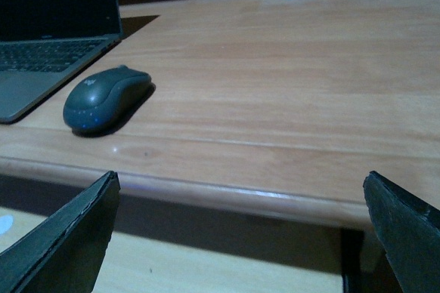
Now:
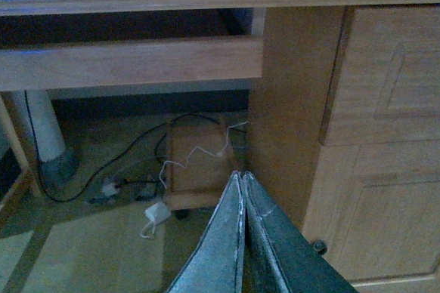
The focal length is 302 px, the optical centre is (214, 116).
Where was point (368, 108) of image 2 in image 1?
out of view
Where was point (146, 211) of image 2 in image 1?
hidden
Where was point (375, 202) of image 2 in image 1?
out of view
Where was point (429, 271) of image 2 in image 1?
out of view
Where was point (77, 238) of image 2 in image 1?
hidden
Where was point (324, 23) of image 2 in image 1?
out of view
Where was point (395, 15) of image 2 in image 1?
out of view
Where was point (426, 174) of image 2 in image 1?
out of view
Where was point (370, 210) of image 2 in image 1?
out of view
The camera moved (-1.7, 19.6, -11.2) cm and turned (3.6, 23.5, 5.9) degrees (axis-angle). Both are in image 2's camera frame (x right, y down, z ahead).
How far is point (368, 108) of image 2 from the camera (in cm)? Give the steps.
In image 1: out of view, so can't triangulate
Depth ≈ 41.2 cm
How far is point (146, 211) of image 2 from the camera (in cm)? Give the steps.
In image 1: hidden, so can't triangulate
Depth ≈ 114.3 cm
